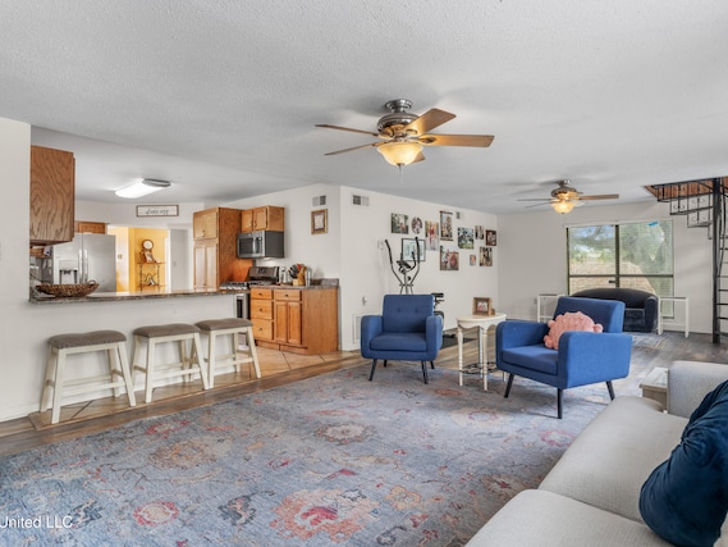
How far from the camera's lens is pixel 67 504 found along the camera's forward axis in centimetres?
206

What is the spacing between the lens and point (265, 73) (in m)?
2.56

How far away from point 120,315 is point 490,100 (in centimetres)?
373

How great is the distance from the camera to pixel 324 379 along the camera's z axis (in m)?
4.30

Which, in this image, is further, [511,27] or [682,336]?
[682,336]

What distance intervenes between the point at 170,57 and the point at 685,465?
288 centimetres

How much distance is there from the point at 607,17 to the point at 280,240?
17.3 feet

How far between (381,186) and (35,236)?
158 inches

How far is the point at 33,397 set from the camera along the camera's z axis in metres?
3.40

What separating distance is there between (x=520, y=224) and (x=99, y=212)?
8.35 meters

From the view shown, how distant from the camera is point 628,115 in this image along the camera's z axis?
3.28m

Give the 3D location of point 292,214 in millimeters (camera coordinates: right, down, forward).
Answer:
(-1127, -927, 6501)

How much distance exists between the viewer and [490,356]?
17.1 ft

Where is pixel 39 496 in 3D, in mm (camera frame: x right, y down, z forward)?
(-1658, 1136, 2123)

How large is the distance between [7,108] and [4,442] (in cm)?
238

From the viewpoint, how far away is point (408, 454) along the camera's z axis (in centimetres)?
255

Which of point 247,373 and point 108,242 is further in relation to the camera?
point 108,242

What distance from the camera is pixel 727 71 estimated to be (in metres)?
2.54

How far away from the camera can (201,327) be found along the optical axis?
4.20m

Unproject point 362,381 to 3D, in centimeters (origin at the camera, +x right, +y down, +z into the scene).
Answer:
(-1, 111, 424)

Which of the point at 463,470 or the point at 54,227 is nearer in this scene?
the point at 463,470

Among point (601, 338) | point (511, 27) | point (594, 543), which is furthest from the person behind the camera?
point (601, 338)

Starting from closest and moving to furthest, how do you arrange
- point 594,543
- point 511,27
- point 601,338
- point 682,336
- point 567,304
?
point 594,543, point 511,27, point 601,338, point 567,304, point 682,336
